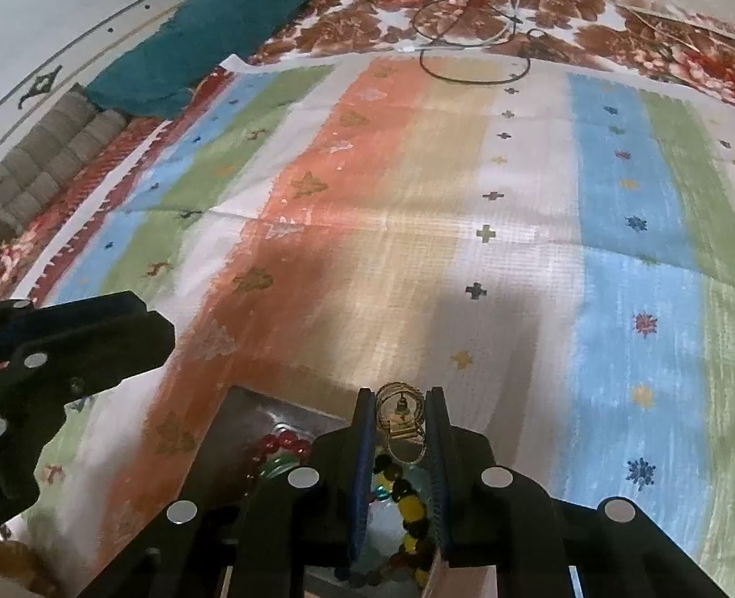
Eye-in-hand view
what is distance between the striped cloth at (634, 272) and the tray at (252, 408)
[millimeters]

309 millimetres

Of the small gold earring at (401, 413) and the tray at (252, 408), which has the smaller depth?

The small gold earring

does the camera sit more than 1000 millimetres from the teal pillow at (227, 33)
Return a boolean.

False

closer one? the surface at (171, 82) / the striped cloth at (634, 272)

The striped cloth at (634, 272)

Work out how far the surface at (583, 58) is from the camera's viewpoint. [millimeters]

529 millimetres

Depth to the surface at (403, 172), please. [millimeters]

407 millimetres

